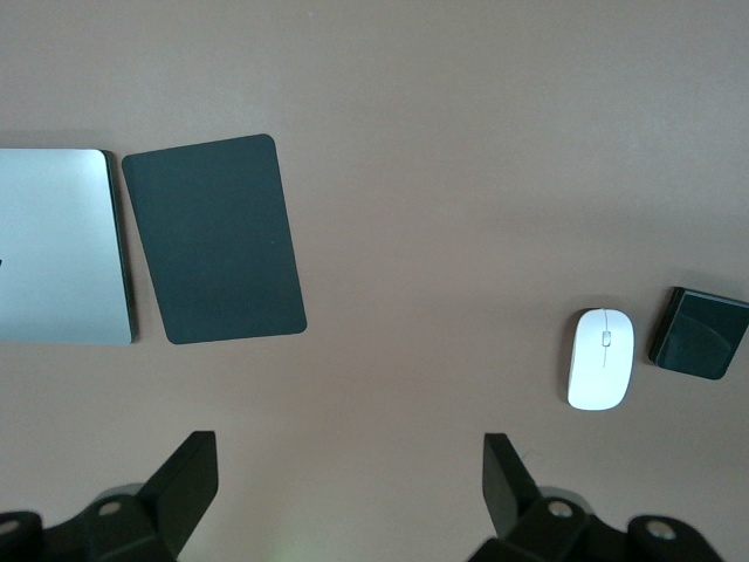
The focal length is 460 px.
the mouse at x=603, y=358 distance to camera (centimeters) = 44.9
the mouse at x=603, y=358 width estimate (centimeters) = 6.0
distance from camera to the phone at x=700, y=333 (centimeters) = 44.9
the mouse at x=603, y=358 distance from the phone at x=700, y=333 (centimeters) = 10.1
